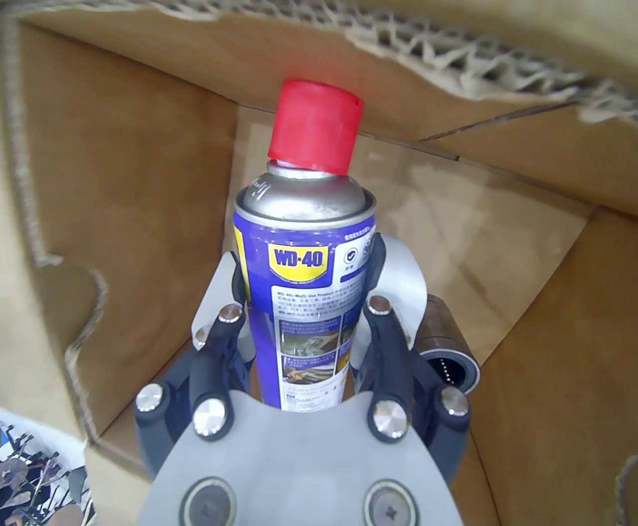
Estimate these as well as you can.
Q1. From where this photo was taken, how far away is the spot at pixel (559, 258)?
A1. 0.179 m

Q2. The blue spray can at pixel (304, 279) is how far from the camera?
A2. 0.088 m

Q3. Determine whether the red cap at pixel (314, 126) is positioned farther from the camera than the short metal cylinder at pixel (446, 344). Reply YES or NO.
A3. NO

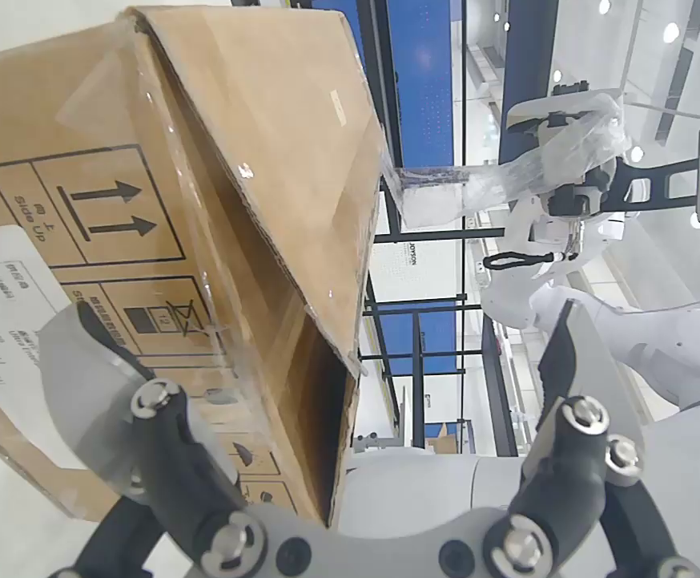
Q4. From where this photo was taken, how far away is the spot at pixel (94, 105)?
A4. 0.083 m

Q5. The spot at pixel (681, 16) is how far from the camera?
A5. 3.172 m

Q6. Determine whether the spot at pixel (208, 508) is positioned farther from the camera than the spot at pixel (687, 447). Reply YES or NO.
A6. NO

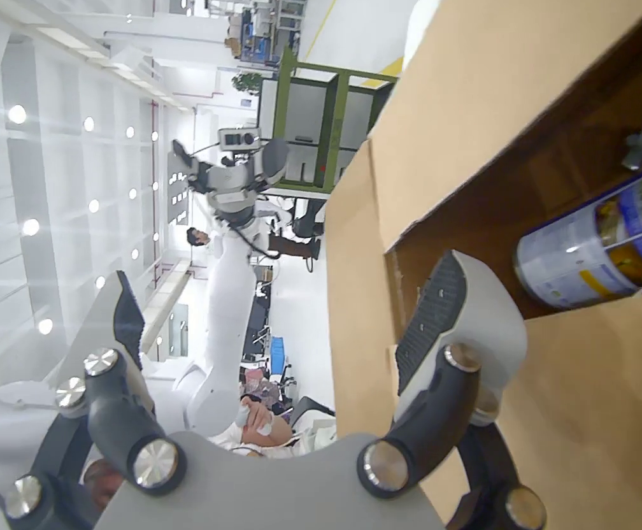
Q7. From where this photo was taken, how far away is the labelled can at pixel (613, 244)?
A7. 0.169 m

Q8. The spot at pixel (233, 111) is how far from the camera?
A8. 6.108 m

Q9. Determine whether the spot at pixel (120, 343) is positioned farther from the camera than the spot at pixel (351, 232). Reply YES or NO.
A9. NO

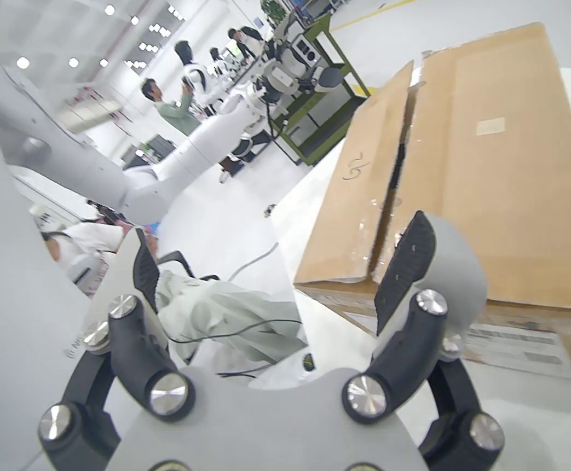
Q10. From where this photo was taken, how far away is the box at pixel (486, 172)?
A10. 0.196 m

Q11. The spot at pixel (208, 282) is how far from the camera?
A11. 0.972 m

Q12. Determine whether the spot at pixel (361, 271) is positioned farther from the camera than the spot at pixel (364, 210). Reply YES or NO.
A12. NO

